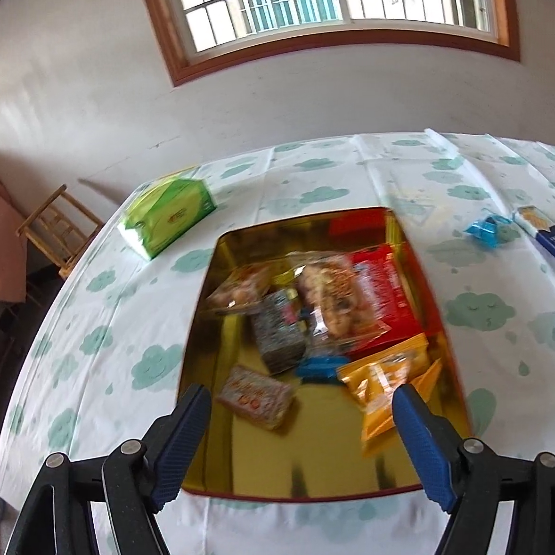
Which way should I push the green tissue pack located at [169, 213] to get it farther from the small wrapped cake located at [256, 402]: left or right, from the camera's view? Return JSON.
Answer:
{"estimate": "left"}
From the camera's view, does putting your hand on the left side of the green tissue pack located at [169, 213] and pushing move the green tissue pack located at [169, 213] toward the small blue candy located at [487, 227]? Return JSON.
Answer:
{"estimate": "yes"}
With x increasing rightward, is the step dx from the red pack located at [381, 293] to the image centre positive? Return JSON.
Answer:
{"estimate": "no"}
